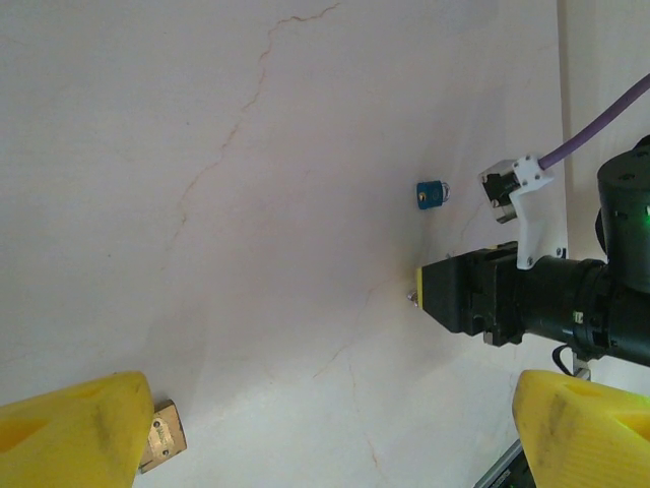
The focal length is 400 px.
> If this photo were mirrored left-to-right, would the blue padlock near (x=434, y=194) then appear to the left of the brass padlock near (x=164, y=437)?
yes
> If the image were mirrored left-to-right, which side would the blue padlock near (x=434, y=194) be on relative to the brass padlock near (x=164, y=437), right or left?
left
